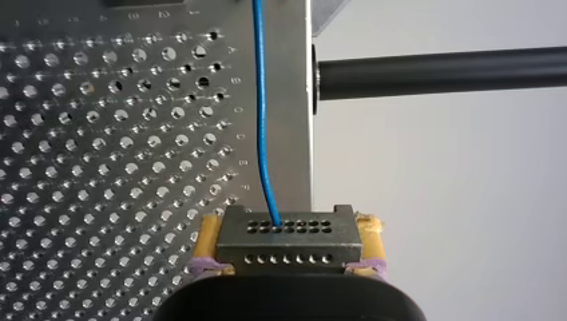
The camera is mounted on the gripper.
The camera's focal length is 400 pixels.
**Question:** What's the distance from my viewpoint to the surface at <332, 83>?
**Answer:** 0.302 m or so.

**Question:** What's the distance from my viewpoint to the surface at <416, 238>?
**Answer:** 0.597 m or so.

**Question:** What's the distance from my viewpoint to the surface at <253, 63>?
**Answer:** 0.270 m or so.

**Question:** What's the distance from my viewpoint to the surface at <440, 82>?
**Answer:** 0.302 m or so.

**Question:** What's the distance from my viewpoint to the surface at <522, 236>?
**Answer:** 0.599 m or so.

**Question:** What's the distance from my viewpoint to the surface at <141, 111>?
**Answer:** 0.284 m or so.

